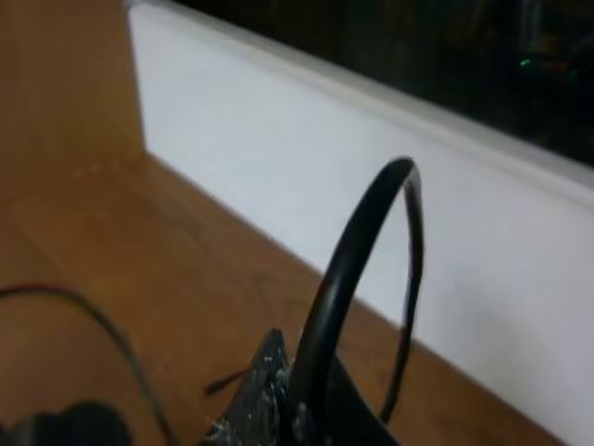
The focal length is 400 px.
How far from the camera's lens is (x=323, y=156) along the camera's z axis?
2.224ft

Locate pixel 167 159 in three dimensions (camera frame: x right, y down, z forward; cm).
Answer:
(-33.2, -16.4, 102.2)

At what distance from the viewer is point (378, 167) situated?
61.5 cm

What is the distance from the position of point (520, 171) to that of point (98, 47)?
0.850m

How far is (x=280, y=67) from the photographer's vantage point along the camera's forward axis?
2.144ft

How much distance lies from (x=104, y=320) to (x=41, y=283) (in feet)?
0.502

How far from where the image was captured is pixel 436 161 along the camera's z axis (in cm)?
55.1

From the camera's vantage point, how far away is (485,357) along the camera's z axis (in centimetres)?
63.3

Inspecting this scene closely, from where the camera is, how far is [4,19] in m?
0.702

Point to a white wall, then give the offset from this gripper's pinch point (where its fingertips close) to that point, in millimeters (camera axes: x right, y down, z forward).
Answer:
(316, 161), offset (35, -140, 597)

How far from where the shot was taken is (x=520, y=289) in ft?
1.793

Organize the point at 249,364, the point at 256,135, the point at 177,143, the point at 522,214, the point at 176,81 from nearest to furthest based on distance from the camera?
the point at 522,214 → the point at 249,364 → the point at 256,135 → the point at 176,81 → the point at 177,143

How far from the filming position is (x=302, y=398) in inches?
2.53

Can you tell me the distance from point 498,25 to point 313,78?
0.815m

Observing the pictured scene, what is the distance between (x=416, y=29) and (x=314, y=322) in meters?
1.422

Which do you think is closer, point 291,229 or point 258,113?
point 258,113

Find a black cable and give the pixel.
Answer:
(359,236)

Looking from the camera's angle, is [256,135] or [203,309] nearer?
[203,309]

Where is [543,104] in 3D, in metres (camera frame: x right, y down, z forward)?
(0.684, -0.328, 1.119)
